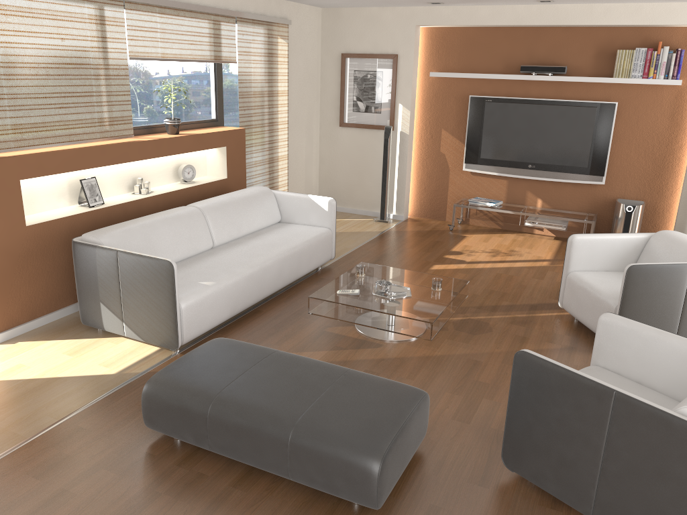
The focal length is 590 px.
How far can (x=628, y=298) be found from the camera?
3.91m

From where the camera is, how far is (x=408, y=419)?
8.72 ft

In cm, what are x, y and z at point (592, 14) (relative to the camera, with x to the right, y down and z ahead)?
(252, -247, 604)

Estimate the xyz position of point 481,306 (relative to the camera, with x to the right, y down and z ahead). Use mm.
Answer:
(1119, 400, 4829)

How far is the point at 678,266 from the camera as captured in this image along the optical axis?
389 centimetres

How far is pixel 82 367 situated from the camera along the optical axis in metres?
3.69

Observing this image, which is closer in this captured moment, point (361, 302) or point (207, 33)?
point (361, 302)

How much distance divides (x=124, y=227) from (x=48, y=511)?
2130 mm

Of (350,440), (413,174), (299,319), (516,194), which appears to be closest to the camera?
(350,440)

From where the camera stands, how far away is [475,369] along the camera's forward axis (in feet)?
12.5

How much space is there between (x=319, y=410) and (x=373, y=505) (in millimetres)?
458

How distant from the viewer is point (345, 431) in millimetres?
2533

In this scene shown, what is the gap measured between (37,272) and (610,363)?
3706 millimetres

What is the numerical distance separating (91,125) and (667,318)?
171 inches

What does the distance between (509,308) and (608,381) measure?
1888mm

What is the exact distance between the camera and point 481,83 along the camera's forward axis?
6.93 metres

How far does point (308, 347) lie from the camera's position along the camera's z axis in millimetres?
4041

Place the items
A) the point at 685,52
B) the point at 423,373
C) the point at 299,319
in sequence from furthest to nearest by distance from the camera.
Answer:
the point at 685,52 → the point at 299,319 → the point at 423,373

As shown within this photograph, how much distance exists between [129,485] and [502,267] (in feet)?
13.6

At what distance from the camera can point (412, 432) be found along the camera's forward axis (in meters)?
2.72

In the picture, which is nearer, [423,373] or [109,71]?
[423,373]

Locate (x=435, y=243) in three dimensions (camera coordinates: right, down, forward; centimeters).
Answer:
(101, -15, 656)

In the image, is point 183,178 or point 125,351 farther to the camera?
point 183,178
